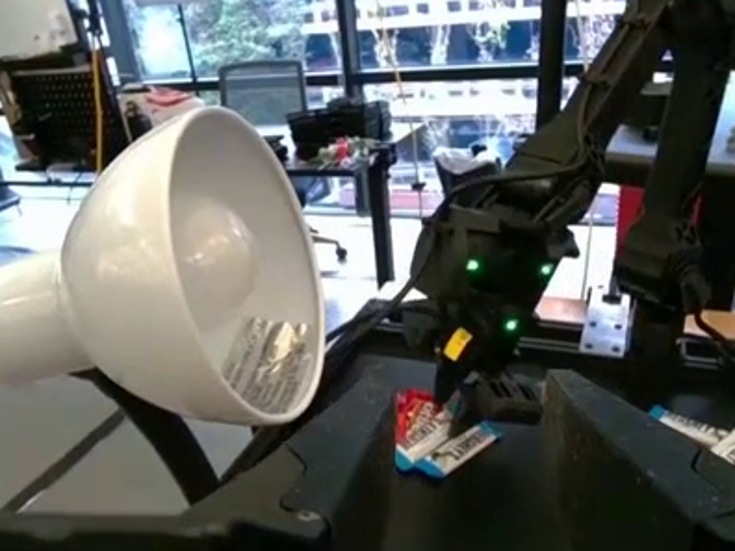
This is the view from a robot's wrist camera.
If you measured from the camera, would the spot at pixel column 325, row 381 or the spot at pixel column 219, row 288 be closer? Reply in plain English.
The spot at pixel column 219, row 288.
How much more depth does the spot at pixel column 149, row 511 have than the spot at pixel column 414, row 331? Use cm. Reply in plain English.
The spot at pixel column 149, row 511 sits 116.0 cm further back.
Camera-to-spot at pixel column 128, row 173 range? Use cm. Reply in plain English.
Maybe 21.0 cm.
distance the spot at pixel column 49, row 117 and the spot at pixel column 414, row 331
Use cm. Reply in plain English.
It comes to 214.5 cm.
